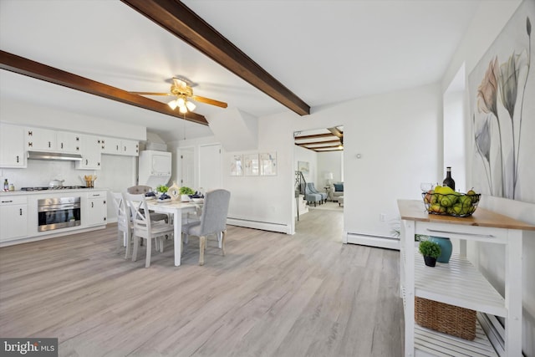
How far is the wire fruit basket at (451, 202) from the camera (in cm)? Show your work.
Edges: (423, 200), (478, 203)
Actual size ≈ 31.6 cm
Size in the image = sqrt((478 - 423)^2 + (203 - 200)^2) = 55 px
Focal length ≈ 210 px
Depth = focal length * actual size / size in the image = 210 * 31.6 / 55 = 120.7 cm
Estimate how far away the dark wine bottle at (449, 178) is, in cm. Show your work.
Edges: (450, 167), (451, 189)
Actual size ≈ 17.9 cm
Size in the image = sqrt((451 - 450)^2 + (189 - 167)^2) = 22 px
Depth = focal length * actual size / size in the image = 210 * 17.9 / 22 = 170.9 cm
